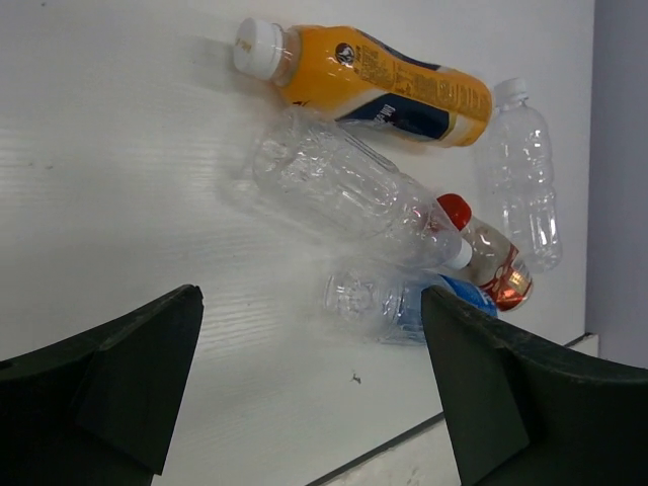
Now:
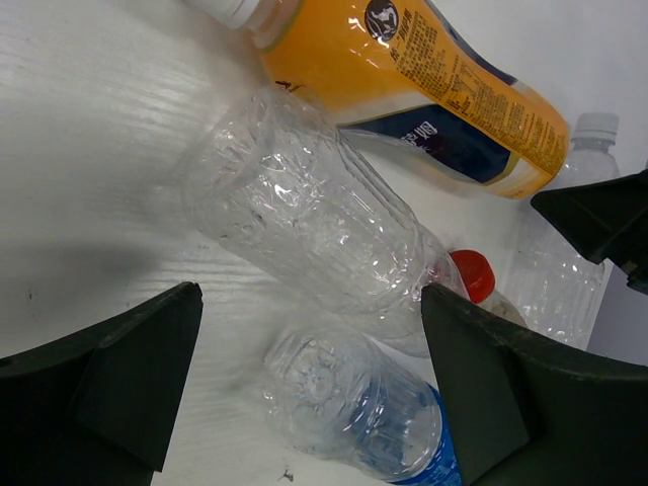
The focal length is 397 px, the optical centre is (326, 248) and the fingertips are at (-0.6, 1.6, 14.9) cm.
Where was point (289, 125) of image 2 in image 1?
[307, 125]
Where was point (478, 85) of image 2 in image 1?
[413, 75]
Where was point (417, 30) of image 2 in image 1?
[366, 54]
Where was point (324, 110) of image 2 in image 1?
[325, 112]
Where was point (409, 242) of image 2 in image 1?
[397, 183]
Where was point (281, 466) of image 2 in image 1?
[350, 371]
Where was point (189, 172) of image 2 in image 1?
[252, 168]
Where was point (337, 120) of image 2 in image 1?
[334, 116]
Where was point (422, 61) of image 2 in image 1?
[373, 70]
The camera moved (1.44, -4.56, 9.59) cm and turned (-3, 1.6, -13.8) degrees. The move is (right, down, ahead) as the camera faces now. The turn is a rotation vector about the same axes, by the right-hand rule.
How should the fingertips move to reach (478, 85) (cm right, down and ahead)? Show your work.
Same point in image 1: (413, 75)
Lens distortion: small
With the camera's turn undone = (413, 75) rotated by (3, -1.6, 13.8) degrees = (445, 76)
Parallax in x = 445 - 478 = -33 px
Pixels from centre = 445 - 326 = 119 px
Depth = (focal length * move right - pixels from centre * move ahead) / parallax = (397 * 1.44 - 119 * 9.59) / (-33) = (571.68 - 1141.21) / (-33) = -569.53 / (-33) = 17.3 cm
Right of the camera = (x - centre x) * depth / focal length = (478 - 326) * 17.3 / 397 = 6.6 cm
Down from the camera = (y - centre y) * depth / focal length = (85 - 248) * 17.3 / 397 = -7.1 cm
From the fingertips = (right, down, depth) - fingertips = (6.6, -7.1, 17.3) - (-0.6, 1.6, 14.9) = (7.2, -8.7, 2.4) cm
Between the fingers? no
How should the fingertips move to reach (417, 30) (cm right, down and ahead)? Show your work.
Same point in image 1: (366, 54)
Lens distortion: small
With the camera's turn undone = (366, 54) rotated by (3, -1.6, 13.8) degrees = (404, 43)
Parallax in x = 404 - 417 = -13 px
Pixels from centre = 404 - 326 = 78 px
Depth = (focal length * move right - pixels from centre * move ahead) / parallax = (397 * 1.44 - 78 * 9.59) / (-13) = (571.68 - 748.02) / (-13) = -176.34 / (-13) = 13.6 cm
Right of the camera = (x - centre x) * depth / focal length = (417 - 326) * 13.6 / 397 = 3.1 cm
Down from the camera = (y - centre y) * depth / focal length = (30 - 248) * 13.6 / 397 = -7.5 cm
From the fingertips = (right, down, depth) - fingertips = (3.1, -7.5, 13.6) - (-0.6, 1.6, 14.9) = (3.7, -9.1, -1.3) cm
Between the fingers? no
